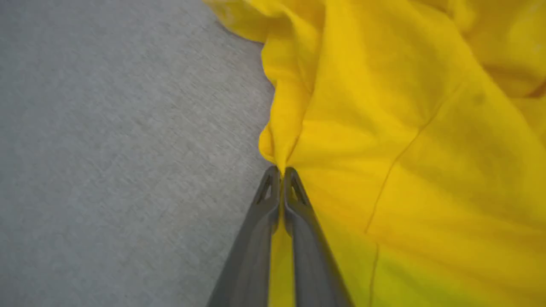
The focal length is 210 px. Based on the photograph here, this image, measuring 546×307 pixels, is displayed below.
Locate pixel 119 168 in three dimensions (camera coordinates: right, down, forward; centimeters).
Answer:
(-8.2, 0.8, 11.0)

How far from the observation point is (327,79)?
0.105 metres

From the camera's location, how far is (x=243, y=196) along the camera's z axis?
10.2cm

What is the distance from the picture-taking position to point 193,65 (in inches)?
4.61

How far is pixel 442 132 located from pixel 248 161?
10.0cm

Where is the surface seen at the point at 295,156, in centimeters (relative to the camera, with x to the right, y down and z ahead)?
(1.2, 0.2, 10.7)

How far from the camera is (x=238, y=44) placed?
118 mm

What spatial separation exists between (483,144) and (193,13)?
17.4 cm

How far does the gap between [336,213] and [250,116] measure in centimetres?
6.6

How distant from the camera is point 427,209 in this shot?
105 millimetres

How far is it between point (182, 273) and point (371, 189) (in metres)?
0.101

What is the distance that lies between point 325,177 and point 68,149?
0.144 metres

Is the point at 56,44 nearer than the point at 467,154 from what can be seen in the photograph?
No

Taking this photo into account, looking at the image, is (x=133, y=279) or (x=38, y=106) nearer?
(x=133, y=279)

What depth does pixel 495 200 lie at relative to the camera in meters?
0.100

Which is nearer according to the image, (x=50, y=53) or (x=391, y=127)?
(x=391, y=127)

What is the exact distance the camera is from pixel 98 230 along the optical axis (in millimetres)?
106

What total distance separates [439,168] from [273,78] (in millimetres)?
98

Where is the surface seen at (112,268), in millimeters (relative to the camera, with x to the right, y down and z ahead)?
(-80, 58, 102)

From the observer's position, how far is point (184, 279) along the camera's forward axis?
0.098 meters

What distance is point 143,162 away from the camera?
4.29 inches
